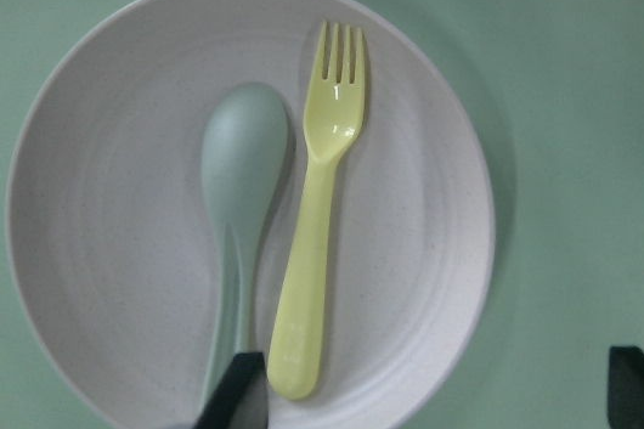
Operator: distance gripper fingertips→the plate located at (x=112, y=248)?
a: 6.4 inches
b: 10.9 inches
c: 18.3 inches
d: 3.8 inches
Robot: a
